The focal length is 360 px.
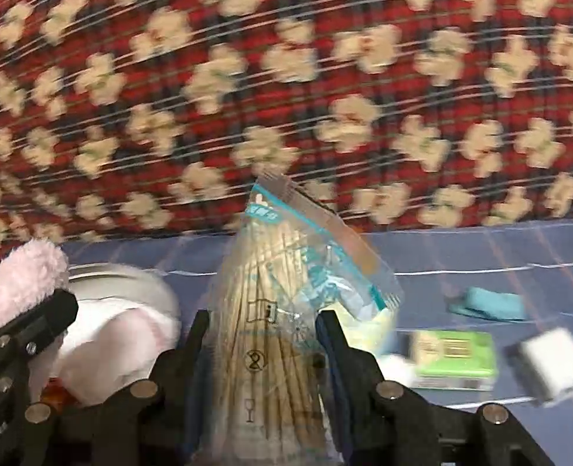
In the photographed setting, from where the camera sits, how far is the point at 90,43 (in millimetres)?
366

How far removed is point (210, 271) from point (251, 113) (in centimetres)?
20.1

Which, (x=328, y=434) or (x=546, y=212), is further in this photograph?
(x=546, y=212)

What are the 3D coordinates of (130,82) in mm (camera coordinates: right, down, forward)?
(-193, -188, 393)

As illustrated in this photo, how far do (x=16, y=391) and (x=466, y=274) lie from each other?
1.377 feet

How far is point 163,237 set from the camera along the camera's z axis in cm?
52.7

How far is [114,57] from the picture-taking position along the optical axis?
1.235 feet

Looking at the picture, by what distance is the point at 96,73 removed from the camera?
0.386 metres

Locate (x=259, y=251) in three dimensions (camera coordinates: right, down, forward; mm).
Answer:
(-10, 7, 141)

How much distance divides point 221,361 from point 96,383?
190 millimetres

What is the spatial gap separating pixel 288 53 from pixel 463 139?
0.247m

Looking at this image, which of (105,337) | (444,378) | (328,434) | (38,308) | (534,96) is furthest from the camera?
(534,96)

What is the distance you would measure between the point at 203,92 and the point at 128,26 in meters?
0.134

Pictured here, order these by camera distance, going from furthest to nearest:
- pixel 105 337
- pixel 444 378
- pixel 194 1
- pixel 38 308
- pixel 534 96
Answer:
pixel 534 96 → pixel 194 1 → pixel 105 337 → pixel 444 378 → pixel 38 308

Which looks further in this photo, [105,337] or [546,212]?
[546,212]

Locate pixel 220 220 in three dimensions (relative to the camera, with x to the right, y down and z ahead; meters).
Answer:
(-0.092, -0.018, 0.500)

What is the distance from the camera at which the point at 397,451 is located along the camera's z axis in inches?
2.31

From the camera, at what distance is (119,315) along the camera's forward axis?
28.9cm

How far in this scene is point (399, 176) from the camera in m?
0.453

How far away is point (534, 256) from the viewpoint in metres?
0.385

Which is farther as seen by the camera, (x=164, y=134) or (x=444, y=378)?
(x=164, y=134)

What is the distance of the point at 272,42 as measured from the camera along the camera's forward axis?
1.202ft

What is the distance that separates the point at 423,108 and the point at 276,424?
415 millimetres
